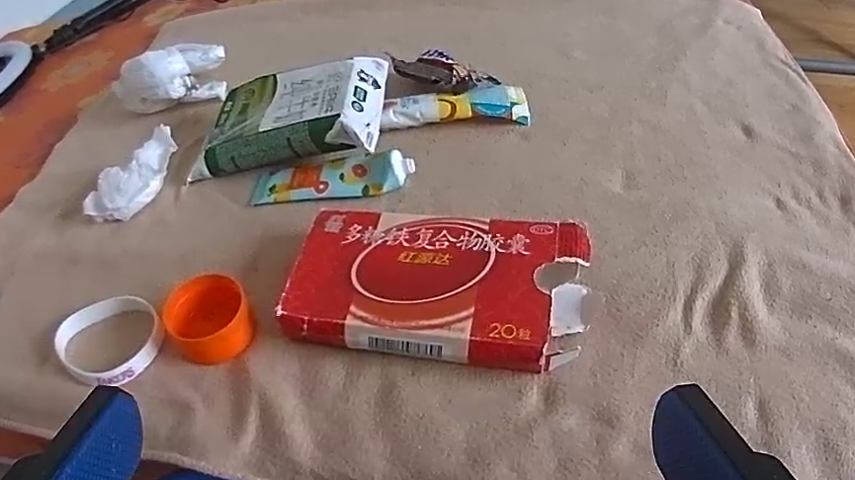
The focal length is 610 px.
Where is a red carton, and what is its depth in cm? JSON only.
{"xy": [441, 293], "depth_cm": 29.1}
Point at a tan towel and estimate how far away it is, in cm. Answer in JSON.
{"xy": [688, 170], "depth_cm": 36.8}
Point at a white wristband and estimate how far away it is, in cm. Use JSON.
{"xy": [110, 340], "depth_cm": 32.0}
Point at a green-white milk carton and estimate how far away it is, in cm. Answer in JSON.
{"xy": [298, 120], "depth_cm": 40.0}
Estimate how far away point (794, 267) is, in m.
0.292
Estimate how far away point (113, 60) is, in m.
0.668
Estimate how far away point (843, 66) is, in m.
1.023
